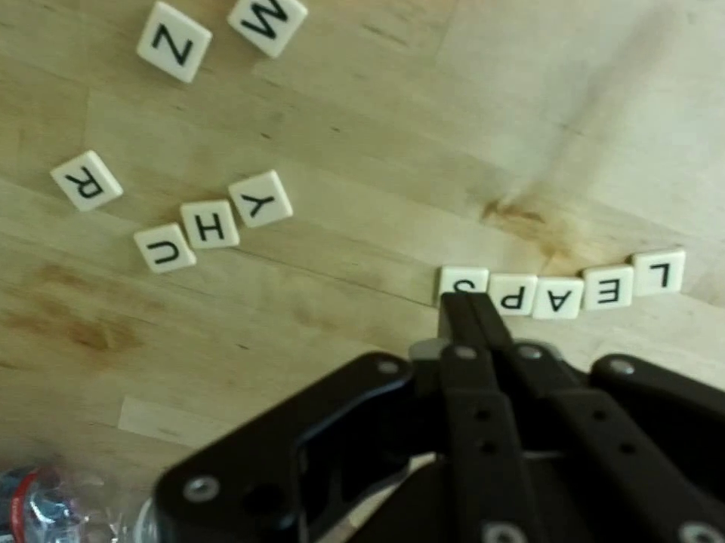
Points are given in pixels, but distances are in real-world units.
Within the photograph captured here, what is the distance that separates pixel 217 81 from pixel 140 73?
26mm

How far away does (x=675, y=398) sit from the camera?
108 mm

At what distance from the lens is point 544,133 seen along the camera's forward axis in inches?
7.64

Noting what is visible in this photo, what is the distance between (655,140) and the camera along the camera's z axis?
0.20 meters

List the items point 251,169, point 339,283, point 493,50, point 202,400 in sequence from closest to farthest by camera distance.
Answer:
point 493,50, point 251,169, point 339,283, point 202,400

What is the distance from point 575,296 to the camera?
0.22 metres

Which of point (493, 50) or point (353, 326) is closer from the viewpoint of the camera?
point (493, 50)

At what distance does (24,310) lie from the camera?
0.781ft

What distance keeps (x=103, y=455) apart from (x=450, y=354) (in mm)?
232

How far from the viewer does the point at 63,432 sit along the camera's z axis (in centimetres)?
27.5

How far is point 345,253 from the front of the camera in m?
0.22

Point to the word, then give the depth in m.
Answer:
(559, 299), 0.224 m

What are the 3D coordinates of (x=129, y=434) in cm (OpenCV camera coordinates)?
(-11.6, 8.1, 27.5)

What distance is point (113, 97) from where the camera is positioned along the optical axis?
191mm

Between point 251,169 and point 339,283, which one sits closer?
point 251,169

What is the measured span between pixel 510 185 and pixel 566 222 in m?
0.03

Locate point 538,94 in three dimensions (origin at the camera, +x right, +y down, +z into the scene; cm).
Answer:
(6.0, -6.0, 18.8)

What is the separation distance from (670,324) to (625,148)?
0.08 m
